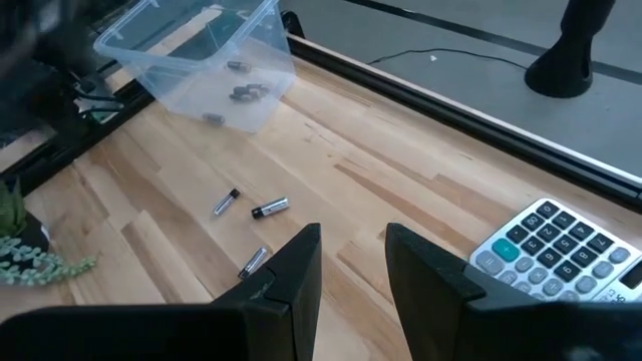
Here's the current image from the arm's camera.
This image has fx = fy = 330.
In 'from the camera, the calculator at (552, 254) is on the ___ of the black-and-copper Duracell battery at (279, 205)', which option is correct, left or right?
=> Right.
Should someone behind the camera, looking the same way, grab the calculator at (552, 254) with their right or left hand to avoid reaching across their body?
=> Right.
